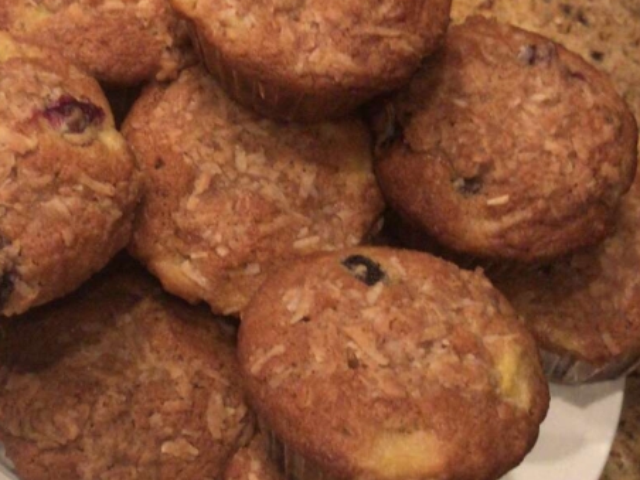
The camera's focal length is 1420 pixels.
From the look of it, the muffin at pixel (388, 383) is 33.8 cm from the camera.
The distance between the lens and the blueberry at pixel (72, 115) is 36.1 cm.
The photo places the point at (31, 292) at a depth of 35.3 cm.
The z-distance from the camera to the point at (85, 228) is 35.5 cm.
